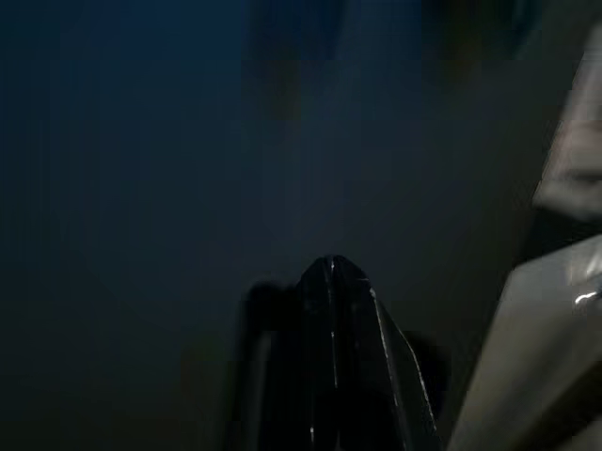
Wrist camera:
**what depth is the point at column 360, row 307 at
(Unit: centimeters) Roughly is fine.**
~8 centimeters.

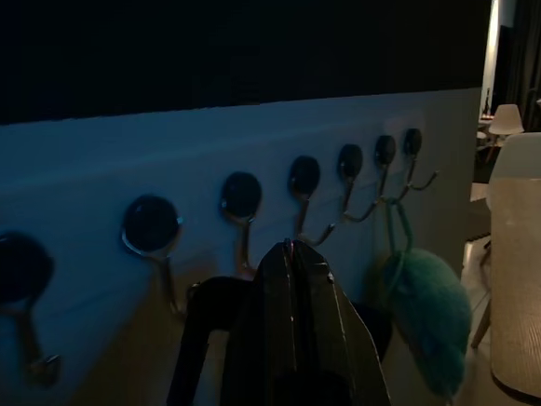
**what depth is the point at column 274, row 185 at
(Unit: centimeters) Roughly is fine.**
~17 centimeters.

